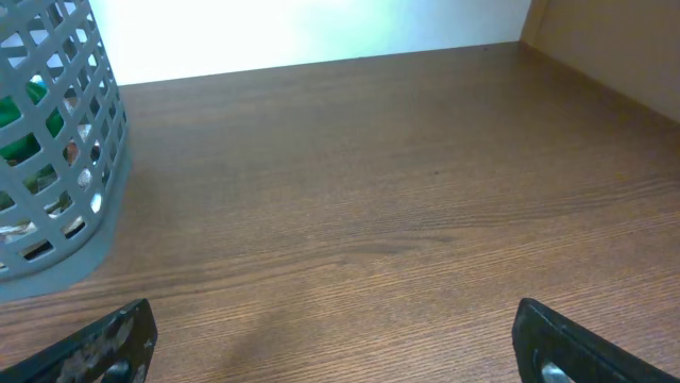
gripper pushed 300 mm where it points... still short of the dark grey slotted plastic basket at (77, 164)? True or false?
False
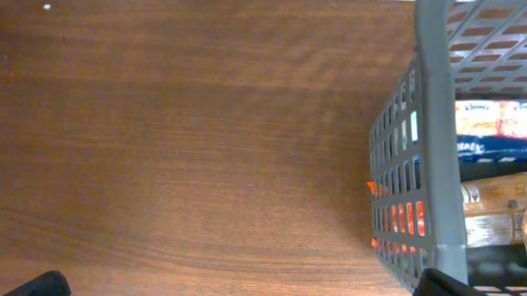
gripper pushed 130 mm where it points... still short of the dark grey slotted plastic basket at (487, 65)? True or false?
True
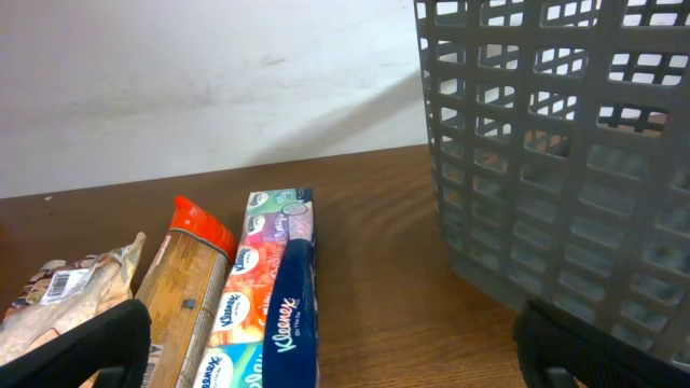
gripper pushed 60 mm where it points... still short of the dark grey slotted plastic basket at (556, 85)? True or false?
True
